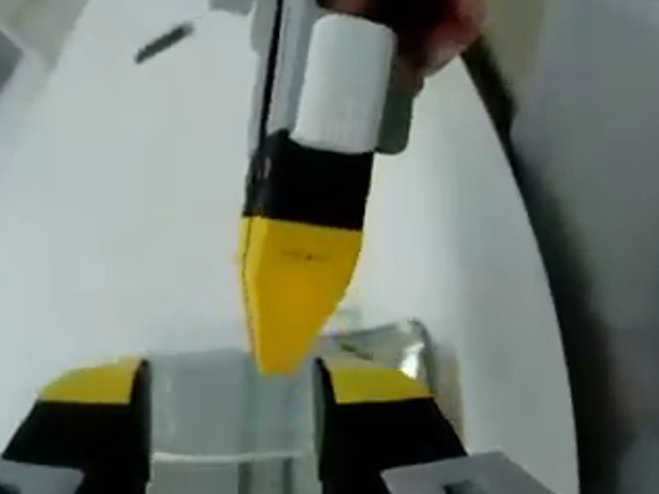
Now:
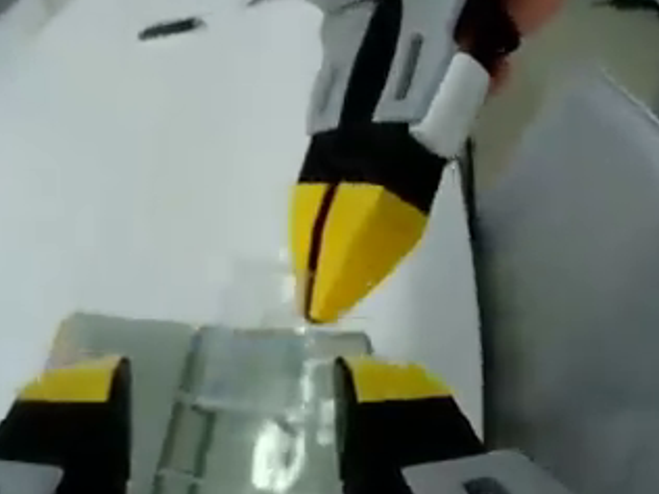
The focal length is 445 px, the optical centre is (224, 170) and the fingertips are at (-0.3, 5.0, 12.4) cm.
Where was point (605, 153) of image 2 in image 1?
[627, 43]
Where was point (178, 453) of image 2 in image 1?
[259, 482]
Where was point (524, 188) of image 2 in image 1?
[552, 106]
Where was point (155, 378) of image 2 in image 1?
[218, 407]
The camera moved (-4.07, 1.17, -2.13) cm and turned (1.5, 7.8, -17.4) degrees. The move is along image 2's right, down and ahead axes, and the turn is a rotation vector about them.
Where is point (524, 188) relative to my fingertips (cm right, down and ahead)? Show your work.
In image 1: (552, 106)
Lens distortion: too large to triangulate
Estimated depth: about 27.1 cm
Right of the camera: about 22.0 cm
Down from the camera: about 1.3 cm
Offset = (right, down, depth) - fingertips = (22.0, 1.3, 27.1) - (-0.3, 5.0, 12.4) = (22.3, -3.7, 14.7) cm
Would closing now pinch that exact spot? no
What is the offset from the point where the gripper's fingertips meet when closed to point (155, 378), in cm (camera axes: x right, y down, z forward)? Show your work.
In image 1: (218, 407)
Lens distortion: large, but it mostly cancels out here
Corrected for the turn = (218, 407) rotated by (-1.5, -7.8, 17.4) degrees = (82, 405)
Disparity in x = 82 - 155 = -73 px
Pixels from centre = 82 - 224 = -142 px
Depth = (focal length * move right - pixels from centre * move ahead) / disparity = (445 * (-4.07) - (-142) * (-2.13)) / (-73) = (-1811.15 - 302.46) / (-73) = -2113.61 / (-73) = 29.0 cm
Right of the camera: about -4.9 cm
Down from the camera: about 14.9 cm
Offset = (right, down, depth) - fingertips = (-4.9, 14.9, 29.0) - (-0.3, 5.0, 12.4) = (-4.6, 9.9, 16.6) cm
Would closing now pinch that exact spot? no
